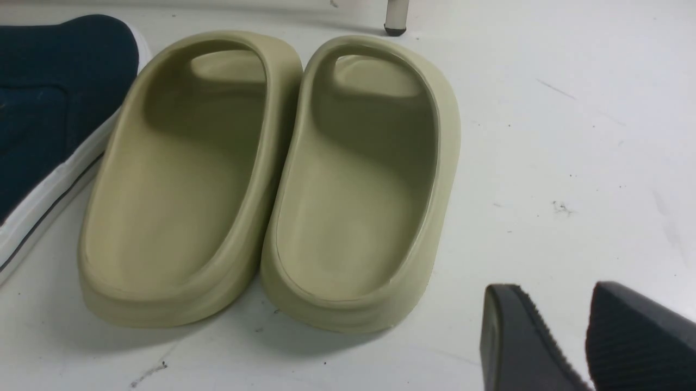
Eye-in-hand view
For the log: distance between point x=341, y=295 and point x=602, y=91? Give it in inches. 12.2
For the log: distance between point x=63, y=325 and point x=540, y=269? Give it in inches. 9.8
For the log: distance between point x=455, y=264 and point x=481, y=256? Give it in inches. 0.7
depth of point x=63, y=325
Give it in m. 0.241
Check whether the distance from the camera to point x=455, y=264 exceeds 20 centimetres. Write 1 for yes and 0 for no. 1
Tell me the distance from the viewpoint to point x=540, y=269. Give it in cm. 27.5
